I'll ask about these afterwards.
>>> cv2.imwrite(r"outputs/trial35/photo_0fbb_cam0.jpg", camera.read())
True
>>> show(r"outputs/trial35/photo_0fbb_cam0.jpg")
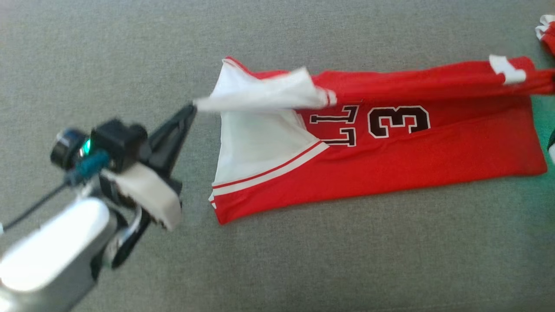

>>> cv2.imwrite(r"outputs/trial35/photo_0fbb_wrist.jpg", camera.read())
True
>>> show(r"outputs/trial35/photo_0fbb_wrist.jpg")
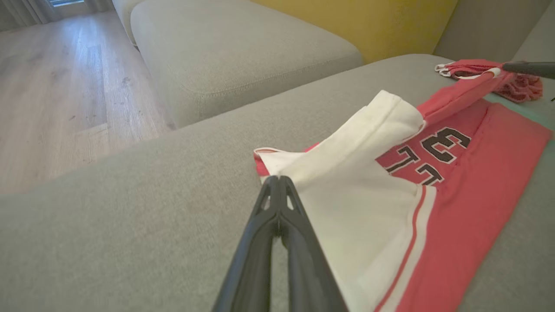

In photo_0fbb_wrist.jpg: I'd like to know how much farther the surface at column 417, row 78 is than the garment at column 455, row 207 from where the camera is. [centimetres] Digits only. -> 20.5
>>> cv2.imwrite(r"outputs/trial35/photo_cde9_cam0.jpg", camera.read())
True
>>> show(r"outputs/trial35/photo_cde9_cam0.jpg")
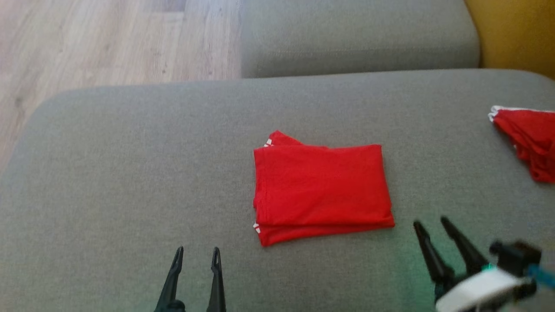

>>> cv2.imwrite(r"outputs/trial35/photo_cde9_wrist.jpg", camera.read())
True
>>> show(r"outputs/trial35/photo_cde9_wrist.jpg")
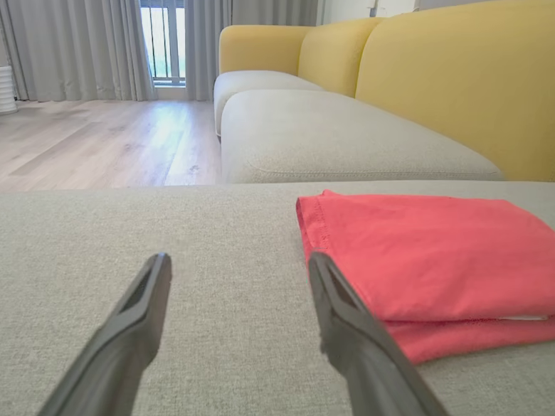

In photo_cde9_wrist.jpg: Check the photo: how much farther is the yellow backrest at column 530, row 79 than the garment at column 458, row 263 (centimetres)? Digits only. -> 51.1
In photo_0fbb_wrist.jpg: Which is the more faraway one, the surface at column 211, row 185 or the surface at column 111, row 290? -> surface at column 211, row 185
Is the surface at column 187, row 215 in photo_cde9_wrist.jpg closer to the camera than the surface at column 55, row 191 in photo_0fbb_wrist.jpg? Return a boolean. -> false
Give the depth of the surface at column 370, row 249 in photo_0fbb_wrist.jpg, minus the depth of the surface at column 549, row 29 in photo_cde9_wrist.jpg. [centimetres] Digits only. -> -56.4
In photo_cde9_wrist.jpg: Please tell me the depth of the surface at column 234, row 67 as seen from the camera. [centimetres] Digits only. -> 267.9
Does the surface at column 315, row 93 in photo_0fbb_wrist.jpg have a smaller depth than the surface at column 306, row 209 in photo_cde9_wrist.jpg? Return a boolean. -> false
